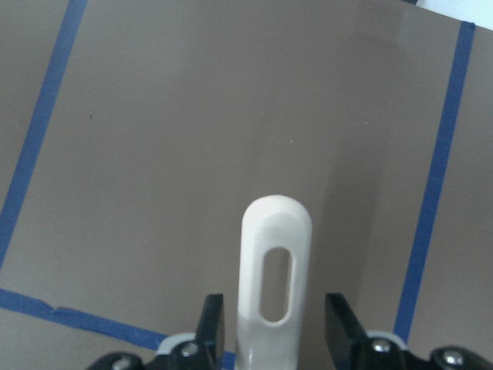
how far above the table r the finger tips About 0.046 m
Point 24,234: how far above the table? About 0.000 m
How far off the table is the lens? About 0.210 m
